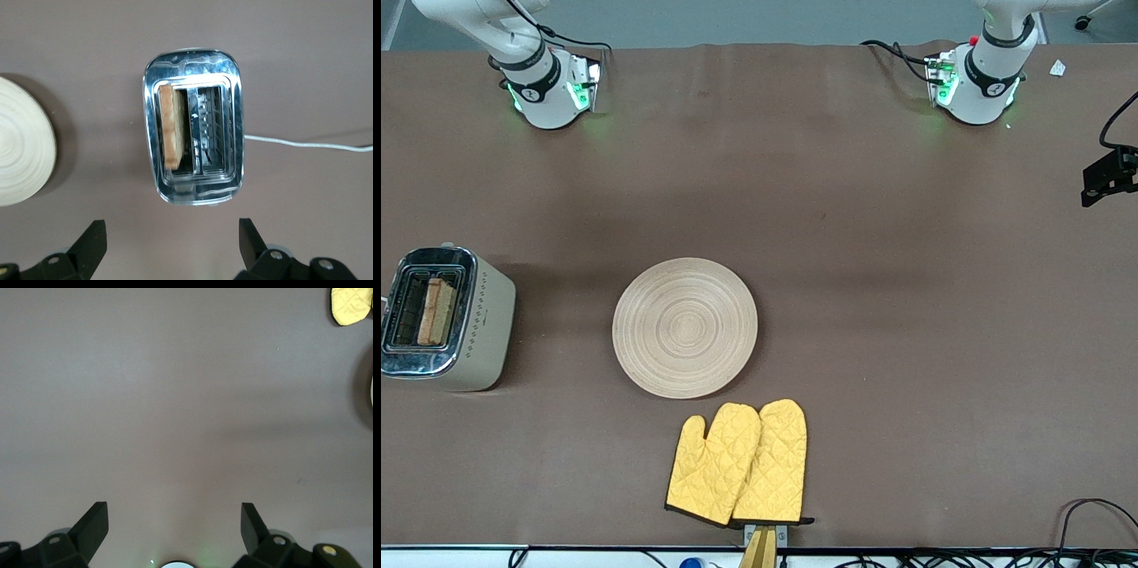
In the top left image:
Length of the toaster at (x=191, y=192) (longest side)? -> 24.8 cm.
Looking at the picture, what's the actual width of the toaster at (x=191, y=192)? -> 15.3 cm.
